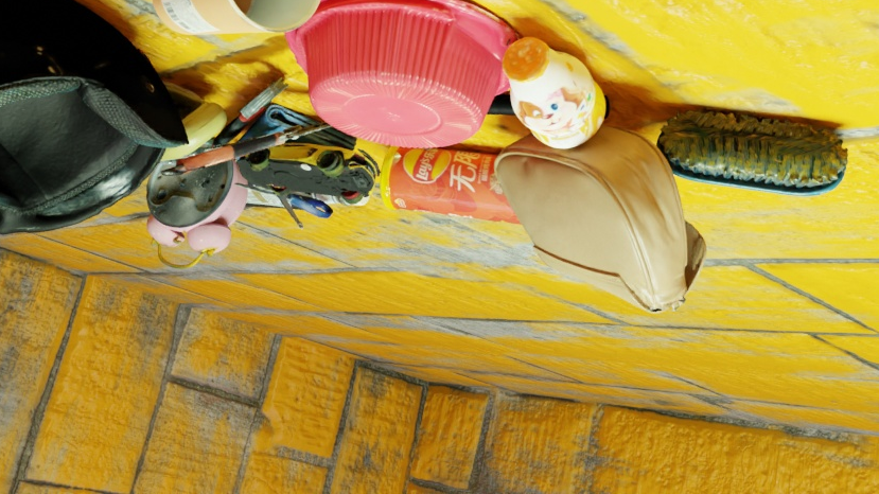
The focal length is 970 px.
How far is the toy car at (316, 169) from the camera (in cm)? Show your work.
Edge pixels: (236, 163), (375, 178)
Real span parallel to the image plane ≈ 14.5 cm
Apparent span = √((375 − 236)² + (178 − 163)²) = 140 px
Distance from the camera = focal length × real span ÷ apparent span = 970 × 14.5 ÷ 140 = 100.5 cm
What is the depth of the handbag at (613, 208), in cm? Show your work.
Edge pixels: (498, 154), (683, 299)
Real span parallel to the image plane ≈ 19.8 cm
Apparent span = √((683 − 498)² + (299 − 154)²) = 235 px
Distance from the camera = focal length × real span ÷ apparent span = 970 × 19.8 ÷ 235 = 81.7 cm
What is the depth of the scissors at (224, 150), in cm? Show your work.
Edge pixels: (175, 165), (288, 133)
Real span parallel to the image plane ≈ 12.4 cm
Apparent span = √((288 − 175)² + (165 − 133)²) = 117 px
Distance from the camera = focal length × real span ÷ apparent span = 970 × 12.4 ÷ 117 = 102.8 cm
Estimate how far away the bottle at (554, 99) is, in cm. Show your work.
Edge pixels: (509, 45), (592, 136)
Real span parallel to the image plane ≈ 9.2 cm
Apparent span = √((592 − 509)² + (136 − 45)²) = 123 px
Distance from the camera = focal length × real span ÷ apparent span = 970 × 9.2 ÷ 123 = 72.6 cm
